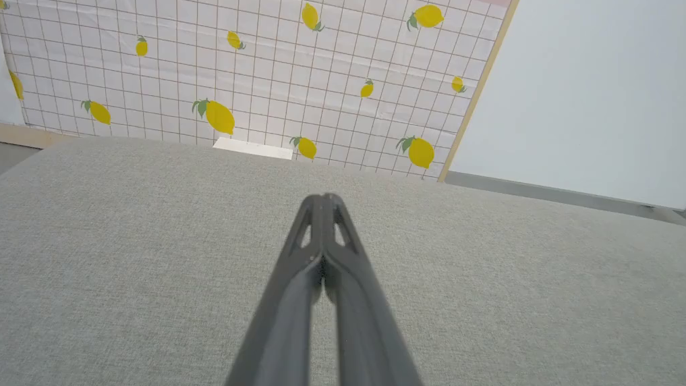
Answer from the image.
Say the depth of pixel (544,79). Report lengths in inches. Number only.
42.5
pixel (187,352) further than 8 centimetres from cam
Yes
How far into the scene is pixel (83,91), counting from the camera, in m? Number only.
0.833
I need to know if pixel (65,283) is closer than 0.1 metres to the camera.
No
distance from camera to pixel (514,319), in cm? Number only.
28.8
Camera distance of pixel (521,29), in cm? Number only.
98.8
